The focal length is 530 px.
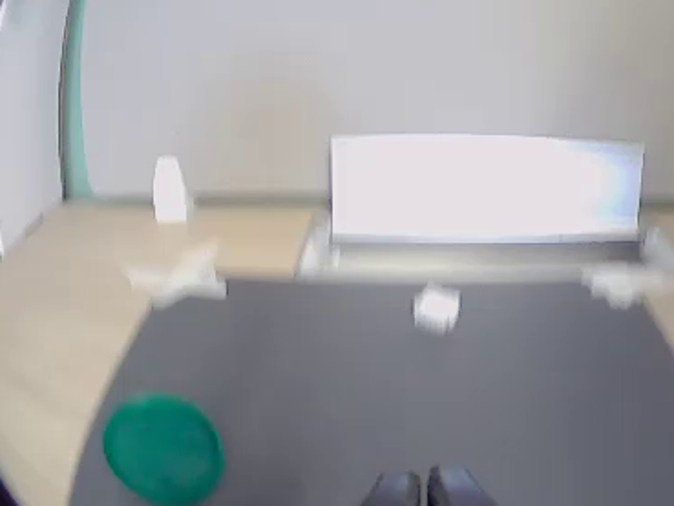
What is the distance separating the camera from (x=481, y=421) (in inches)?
10.41

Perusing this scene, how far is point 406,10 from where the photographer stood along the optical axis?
1.399 ft

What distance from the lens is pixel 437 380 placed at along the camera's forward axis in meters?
0.300

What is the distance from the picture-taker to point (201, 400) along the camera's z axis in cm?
29.2

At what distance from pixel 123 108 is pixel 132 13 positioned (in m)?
0.115

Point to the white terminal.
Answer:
[435,309]

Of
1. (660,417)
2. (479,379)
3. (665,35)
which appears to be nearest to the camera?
(660,417)

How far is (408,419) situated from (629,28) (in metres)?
0.412

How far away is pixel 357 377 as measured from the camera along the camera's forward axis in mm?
311

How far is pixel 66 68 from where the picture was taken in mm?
546

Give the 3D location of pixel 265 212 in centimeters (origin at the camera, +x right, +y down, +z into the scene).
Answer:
(-7.7, -4.1, 54.9)

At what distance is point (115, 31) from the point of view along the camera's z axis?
47.0cm

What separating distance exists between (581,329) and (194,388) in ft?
0.872

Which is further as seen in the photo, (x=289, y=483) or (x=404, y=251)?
(x=404, y=251)

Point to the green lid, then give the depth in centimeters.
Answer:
[163, 450], 24.6 centimeters

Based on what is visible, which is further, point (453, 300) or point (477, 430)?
point (453, 300)

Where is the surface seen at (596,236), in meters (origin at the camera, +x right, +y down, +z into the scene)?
(0.250, -0.013, 0.460)

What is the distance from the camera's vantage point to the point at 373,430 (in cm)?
26.8

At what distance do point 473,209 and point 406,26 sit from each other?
185 millimetres
